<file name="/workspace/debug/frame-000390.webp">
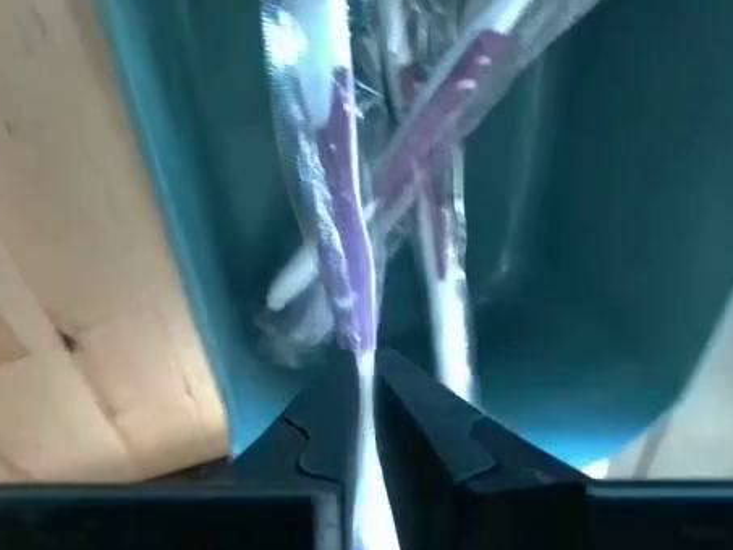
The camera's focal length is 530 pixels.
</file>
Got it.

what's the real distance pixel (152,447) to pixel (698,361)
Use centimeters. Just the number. 20.5
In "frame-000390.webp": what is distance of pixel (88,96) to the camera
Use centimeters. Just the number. 13.5
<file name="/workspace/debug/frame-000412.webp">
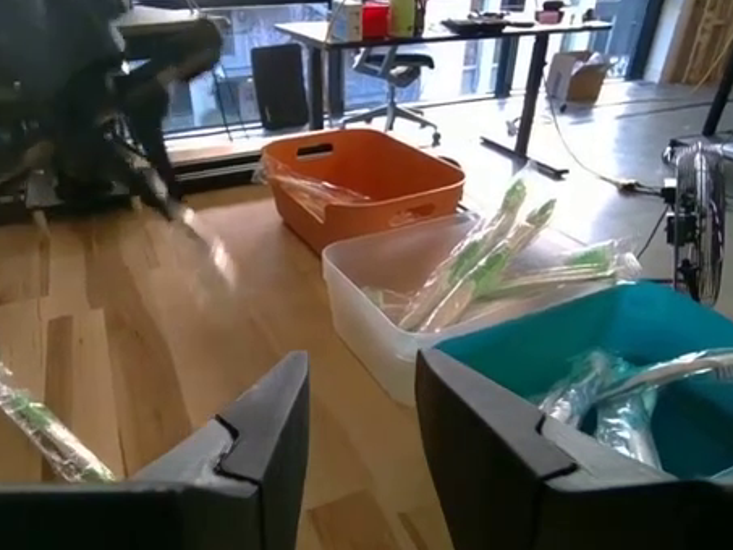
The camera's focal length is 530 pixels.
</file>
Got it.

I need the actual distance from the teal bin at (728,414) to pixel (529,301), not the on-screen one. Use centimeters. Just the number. 13.2
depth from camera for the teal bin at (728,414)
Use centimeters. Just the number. 32.9
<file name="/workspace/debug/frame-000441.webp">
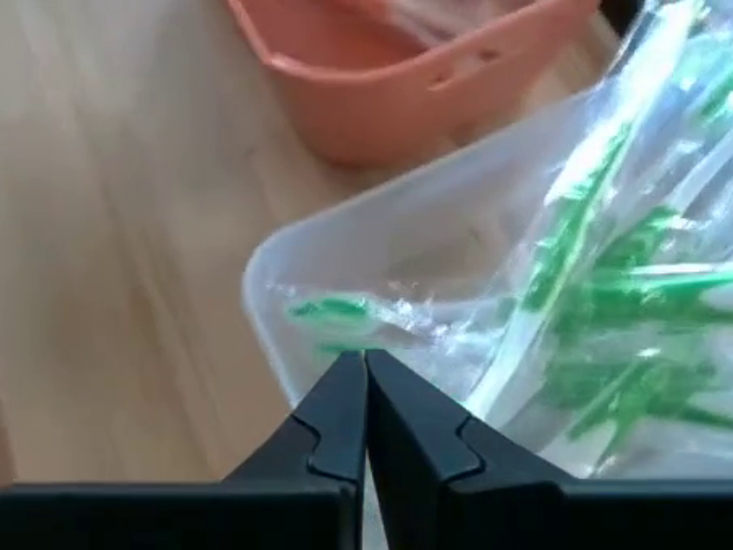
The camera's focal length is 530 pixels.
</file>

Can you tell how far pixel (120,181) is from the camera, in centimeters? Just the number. 23.2
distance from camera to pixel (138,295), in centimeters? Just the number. 21.6
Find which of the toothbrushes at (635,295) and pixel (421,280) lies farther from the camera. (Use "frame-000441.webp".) pixel (421,280)
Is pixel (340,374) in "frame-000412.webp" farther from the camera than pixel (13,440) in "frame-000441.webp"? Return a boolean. True
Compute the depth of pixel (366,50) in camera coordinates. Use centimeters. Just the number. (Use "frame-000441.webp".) 25.0
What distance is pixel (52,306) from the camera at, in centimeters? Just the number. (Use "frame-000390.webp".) 16.5
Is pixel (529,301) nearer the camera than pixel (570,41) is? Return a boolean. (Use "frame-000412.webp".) True
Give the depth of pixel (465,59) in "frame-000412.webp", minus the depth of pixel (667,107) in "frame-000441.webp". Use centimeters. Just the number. 376.3
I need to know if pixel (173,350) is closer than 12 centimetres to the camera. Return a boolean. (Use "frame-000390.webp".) False
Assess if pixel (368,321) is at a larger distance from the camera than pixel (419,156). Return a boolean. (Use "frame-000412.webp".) False
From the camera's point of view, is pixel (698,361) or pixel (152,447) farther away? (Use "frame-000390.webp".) pixel (152,447)
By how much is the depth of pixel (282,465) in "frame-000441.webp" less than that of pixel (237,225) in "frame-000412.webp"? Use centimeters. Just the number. 50.9
